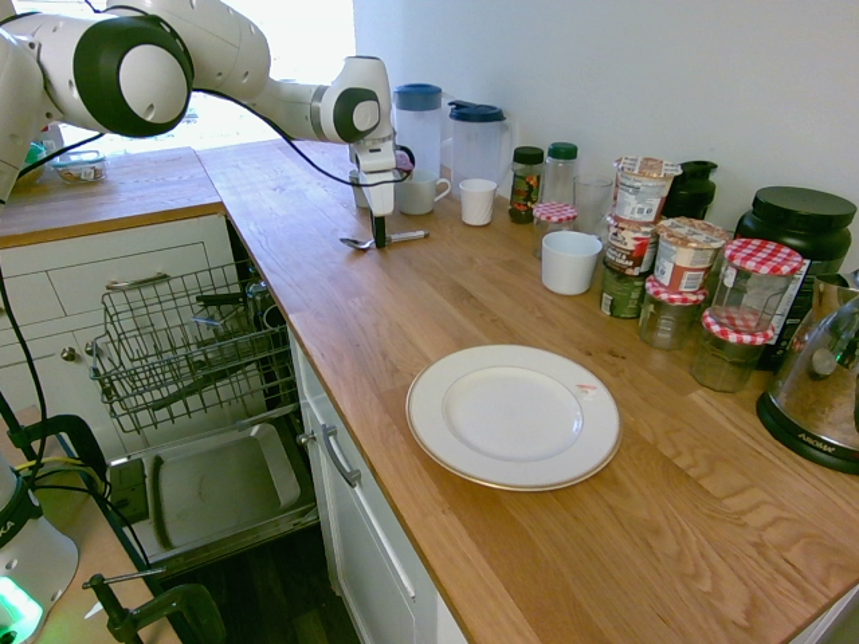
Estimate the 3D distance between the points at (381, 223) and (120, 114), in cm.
56.8
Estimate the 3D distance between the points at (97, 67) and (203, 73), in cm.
16.3
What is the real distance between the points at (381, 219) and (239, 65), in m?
0.42
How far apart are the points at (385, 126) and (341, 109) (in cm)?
13.0
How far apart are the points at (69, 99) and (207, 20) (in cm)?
17.4
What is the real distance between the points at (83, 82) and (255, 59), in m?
0.22
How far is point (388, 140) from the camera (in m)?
0.93
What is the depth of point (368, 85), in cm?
85.3
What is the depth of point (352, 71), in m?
0.84
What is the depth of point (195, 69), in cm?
58.2
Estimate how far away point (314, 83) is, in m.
0.84
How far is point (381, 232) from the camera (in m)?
1.02
